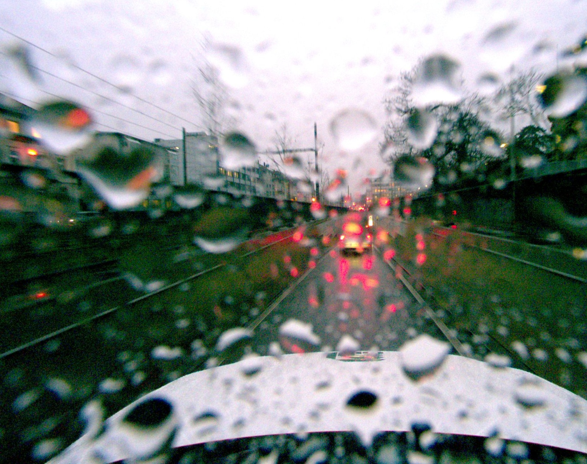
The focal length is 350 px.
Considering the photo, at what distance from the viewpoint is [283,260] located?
11155 mm

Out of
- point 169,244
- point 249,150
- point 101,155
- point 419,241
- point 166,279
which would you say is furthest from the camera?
point 101,155

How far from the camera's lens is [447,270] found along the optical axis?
374 inches

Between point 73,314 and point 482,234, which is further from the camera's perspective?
point 482,234

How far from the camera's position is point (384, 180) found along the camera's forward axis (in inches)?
2240

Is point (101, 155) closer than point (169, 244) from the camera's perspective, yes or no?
No

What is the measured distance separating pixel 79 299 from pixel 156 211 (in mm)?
1691

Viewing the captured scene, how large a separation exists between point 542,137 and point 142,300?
40782 mm

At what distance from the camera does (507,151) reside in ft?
68.7

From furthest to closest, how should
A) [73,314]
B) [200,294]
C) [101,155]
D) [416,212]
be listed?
1. [101,155]
2. [416,212]
3. [200,294]
4. [73,314]

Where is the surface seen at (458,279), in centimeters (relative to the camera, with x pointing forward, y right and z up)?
(829, 416, -118)

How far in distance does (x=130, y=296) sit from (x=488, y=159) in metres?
25.9

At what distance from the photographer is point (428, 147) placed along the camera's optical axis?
131ft

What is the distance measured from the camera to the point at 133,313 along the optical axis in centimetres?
396

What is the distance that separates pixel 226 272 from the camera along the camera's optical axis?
253 inches

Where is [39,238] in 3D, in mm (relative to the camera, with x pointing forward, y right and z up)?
(3224, -2023, -44)

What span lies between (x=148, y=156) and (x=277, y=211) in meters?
61.2

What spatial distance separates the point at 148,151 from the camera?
6569 cm

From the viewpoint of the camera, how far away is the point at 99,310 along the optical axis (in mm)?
3465

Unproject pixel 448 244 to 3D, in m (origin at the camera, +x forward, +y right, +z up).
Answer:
(9.05, 4.29, -0.36)

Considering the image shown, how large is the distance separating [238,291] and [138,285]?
3071 millimetres

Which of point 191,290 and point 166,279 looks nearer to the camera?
point 166,279

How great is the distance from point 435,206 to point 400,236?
881 cm
